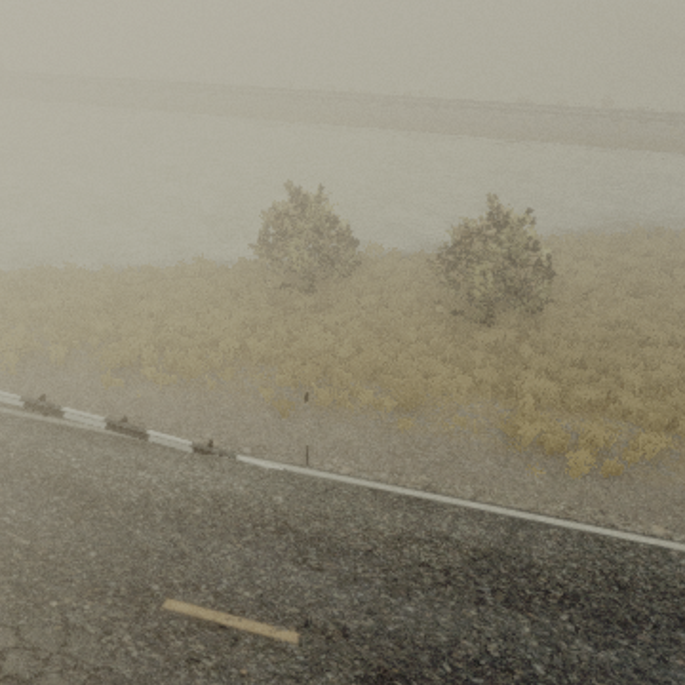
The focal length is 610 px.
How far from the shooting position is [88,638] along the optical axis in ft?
28.5

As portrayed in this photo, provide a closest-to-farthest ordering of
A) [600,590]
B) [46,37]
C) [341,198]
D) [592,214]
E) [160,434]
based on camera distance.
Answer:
[600,590] < [160,434] < [592,214] < [341,198] < [46,37]

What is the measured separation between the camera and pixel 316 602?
30.7 ft

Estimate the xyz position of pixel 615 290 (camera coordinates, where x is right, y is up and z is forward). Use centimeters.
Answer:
(807, 147, 1872)

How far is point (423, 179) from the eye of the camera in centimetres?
2958

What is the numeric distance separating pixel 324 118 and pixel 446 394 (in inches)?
1072

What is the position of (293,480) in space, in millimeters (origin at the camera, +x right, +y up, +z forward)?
(-983, -2753, 11803)

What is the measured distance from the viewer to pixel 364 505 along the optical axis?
37.0 feet

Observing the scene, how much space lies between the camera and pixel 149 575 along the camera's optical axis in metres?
9.69

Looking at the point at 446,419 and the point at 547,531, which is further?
the point at 446,419

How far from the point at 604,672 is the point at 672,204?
23.1 meters

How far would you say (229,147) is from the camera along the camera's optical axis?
3427 centimetres

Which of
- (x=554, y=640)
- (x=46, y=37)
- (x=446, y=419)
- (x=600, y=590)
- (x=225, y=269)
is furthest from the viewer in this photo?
(x=46, y=37)

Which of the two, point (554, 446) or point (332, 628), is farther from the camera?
point (554, 446)

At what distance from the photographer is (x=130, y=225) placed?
24.6m

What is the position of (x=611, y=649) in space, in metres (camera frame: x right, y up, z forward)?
(4.00, -4.60, 8.84)

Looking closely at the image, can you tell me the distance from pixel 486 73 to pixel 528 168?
82.7ft

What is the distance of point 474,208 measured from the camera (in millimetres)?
26267

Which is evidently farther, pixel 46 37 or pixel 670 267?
pixel 46 37

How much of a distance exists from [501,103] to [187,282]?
26497mm
